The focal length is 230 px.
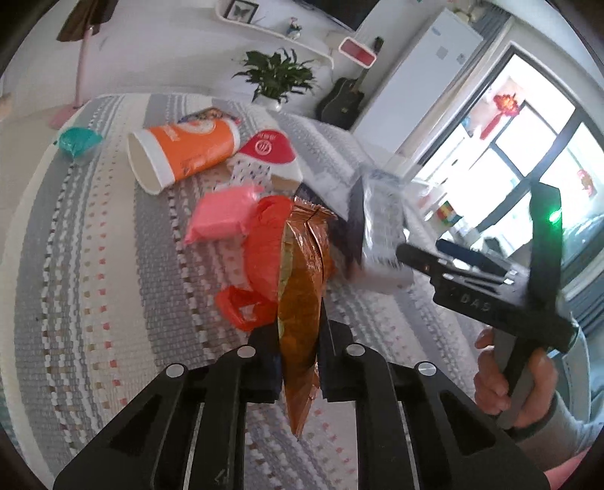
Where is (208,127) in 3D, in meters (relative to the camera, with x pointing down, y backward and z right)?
(-0.122, -0.195, -0.093)

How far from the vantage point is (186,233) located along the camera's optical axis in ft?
0.562

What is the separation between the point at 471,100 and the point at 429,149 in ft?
2.541

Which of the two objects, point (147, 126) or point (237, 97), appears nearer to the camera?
point (147, 126)

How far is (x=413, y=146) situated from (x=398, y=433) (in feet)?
7.830

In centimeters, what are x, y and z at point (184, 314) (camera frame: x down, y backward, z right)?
(4.3, -13.4, -7.7)

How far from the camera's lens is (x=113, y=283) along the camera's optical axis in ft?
0.385

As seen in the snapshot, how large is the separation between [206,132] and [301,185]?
0.119 metres

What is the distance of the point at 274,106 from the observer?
1.251 m

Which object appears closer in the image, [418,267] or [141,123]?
[418,267]

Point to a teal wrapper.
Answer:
(77,140)

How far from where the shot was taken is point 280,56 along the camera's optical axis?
1.071 metres

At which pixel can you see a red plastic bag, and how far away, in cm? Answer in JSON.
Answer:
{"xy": [264, 245], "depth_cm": 14.5}

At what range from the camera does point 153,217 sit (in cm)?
16.3

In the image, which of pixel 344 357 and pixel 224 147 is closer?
pixel 344 357

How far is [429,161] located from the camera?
2189mm

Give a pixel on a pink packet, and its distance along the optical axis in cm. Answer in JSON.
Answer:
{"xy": [223, 215], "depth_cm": 15.8}

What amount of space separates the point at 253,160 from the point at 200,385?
23.2cm

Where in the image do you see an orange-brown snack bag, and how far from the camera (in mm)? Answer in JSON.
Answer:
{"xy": [302, 271], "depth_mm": 86}

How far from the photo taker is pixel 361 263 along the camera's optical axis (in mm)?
174

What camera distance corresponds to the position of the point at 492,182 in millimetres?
2260
